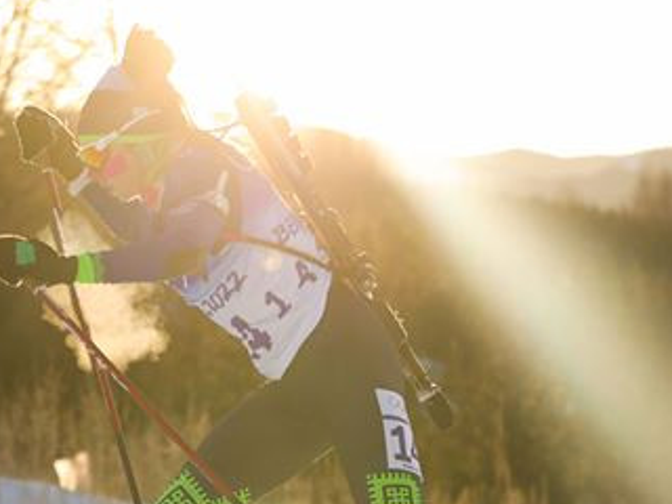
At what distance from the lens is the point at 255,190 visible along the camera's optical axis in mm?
5429

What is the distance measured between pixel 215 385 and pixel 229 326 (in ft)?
44.4

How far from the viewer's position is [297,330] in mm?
5393

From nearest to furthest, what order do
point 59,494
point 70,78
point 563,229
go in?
point 59,494
point 70,78
point 563,229

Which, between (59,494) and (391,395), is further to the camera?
(59,494)

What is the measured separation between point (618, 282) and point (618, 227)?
2048 cm

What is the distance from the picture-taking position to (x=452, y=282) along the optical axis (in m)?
25.3

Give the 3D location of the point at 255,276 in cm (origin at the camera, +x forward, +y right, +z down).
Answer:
(538, -25, 8)

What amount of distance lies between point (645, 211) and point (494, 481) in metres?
39.9

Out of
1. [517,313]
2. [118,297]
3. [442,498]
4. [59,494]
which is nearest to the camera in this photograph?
[118,297]

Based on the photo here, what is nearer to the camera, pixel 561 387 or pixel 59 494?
pixel 59 494

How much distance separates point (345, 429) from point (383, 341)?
33 centimetres

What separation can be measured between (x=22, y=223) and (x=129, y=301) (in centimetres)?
1468

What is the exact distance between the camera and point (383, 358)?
5422 millimetres

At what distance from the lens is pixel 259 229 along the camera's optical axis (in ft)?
17.7

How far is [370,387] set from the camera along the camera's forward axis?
5348 mm

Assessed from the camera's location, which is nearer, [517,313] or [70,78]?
[70,78]

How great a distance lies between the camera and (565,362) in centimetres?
2422

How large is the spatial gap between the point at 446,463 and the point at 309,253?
514 inches

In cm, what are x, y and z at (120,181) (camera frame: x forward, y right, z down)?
(543, -69, -22)

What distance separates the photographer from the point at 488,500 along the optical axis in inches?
718

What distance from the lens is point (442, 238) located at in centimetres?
2924

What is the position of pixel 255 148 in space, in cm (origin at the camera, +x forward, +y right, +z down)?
(564, -27, -34)
